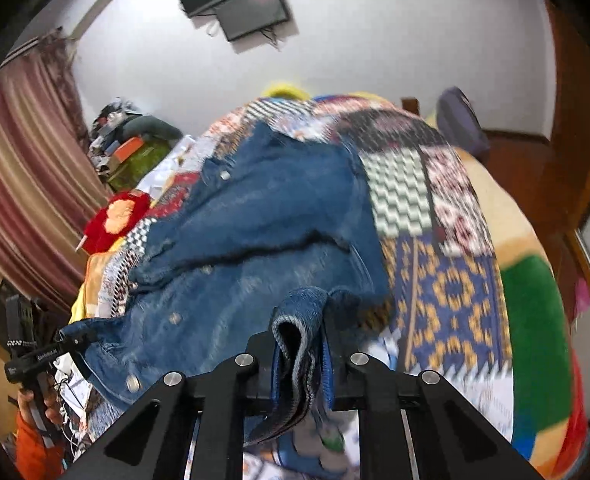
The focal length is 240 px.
[request] Is it the surface at (295, 166) or the surface at (274, 449) that's closer to the camera? Answer in JSON.
[reply] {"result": "surface at (274, 449)"}
[request] Does the surface at (276, 94) appear closer to the camera than the surface at (114, 230) in this picture? Answer in JSON.
[reply] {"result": false}
[request] Which is the far one, the surface at (446, 343) or the surface at (326, 316)? Answer in JSON.
[reply] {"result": "surface at (446, 343)"}
